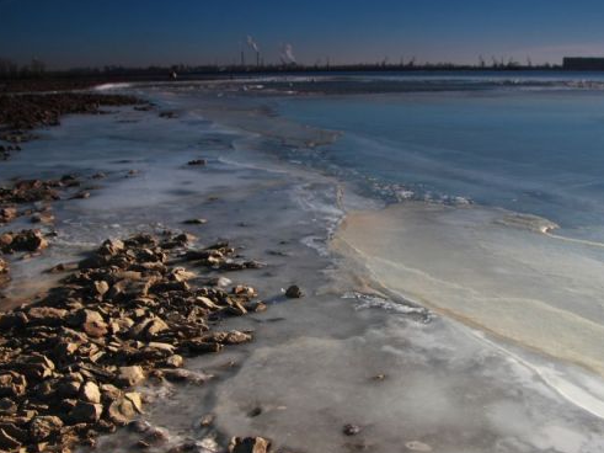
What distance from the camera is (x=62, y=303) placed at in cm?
440

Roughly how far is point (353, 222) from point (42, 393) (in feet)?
14.2

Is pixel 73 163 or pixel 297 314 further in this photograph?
pixel 73 163

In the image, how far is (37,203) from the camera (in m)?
8.06

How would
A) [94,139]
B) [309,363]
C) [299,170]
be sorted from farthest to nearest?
[94,139] → [299,170] → [309,363]

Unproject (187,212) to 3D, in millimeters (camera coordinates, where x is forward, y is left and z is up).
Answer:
(7441, 1412, 172)

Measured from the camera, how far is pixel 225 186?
9063mm

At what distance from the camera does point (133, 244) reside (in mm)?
5931

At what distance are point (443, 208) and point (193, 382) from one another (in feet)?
15.9

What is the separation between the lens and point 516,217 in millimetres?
6905

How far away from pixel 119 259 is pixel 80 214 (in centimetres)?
241

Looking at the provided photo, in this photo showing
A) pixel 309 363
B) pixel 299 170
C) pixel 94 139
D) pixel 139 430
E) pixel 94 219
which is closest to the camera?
pixel 139 430

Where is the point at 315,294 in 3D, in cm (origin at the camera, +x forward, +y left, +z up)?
(470, -11, -54)

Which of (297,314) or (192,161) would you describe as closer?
(297,314)

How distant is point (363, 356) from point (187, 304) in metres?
1.45

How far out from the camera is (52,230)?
6619 millimetres

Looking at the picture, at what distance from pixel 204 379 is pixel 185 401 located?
0.79 feet

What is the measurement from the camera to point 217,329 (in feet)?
13.5

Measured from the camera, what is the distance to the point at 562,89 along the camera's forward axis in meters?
48.0

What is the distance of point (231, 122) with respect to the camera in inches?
792

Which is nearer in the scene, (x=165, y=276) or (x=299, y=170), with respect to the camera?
(x=165, y=276)

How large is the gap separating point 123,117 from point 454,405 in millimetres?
21191

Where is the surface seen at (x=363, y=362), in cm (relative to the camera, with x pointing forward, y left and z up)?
(360, -38, -84)
